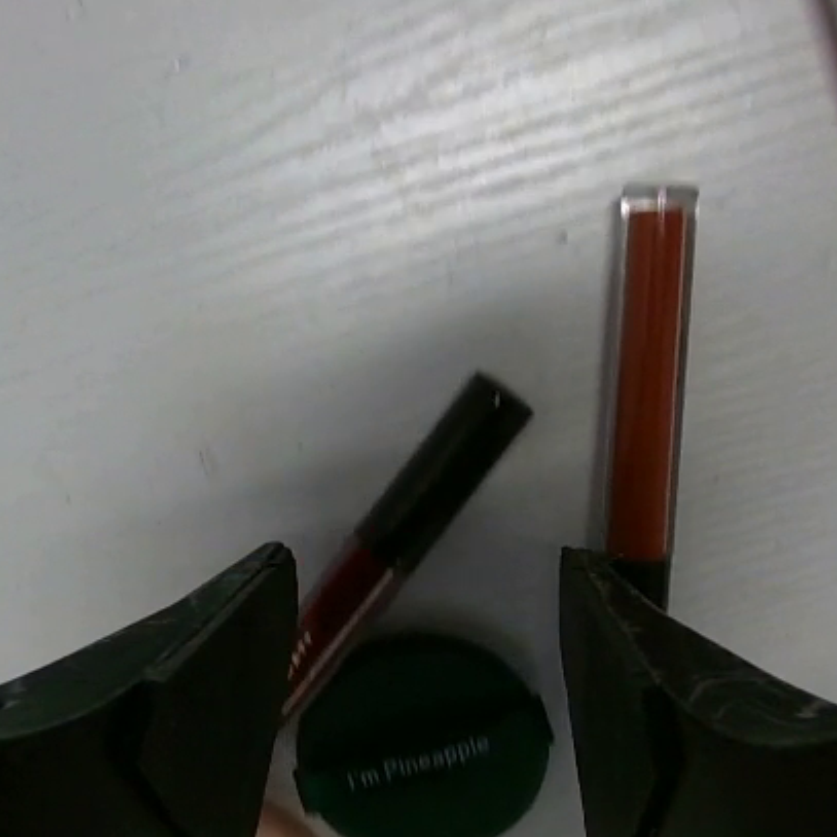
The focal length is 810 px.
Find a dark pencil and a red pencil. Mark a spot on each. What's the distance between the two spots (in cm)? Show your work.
Dark pencil: at (408, 519), depth ≈ 15.1 cm
Red pencil: at (648, 416), depth ≈ 14.5 cm
Difference across the image ≈ 4.7 cm
Depth difference = 15.1 − 14.5 = 0.6 cm
Total distance = √(difference across the image² + depth difference²) = √(4.7² + 0.6²) = 4.7 cm
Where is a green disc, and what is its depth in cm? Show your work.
Location: (418, 745)
Edge pixels: (333, 677), (514, 823)
Span in pixels = √((514 − 333)² + (823 − 677)²) = 233 px
True span ≈ 4.8 cm
Distance = focal length × true span / span in pixels = 810 × 4.8 / 233 = 16.7 cm
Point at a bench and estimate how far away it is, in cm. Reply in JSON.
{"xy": [120, 221], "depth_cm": 14.7}
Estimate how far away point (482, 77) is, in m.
0.140
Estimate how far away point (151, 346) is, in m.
0.152
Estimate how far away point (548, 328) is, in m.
0.150
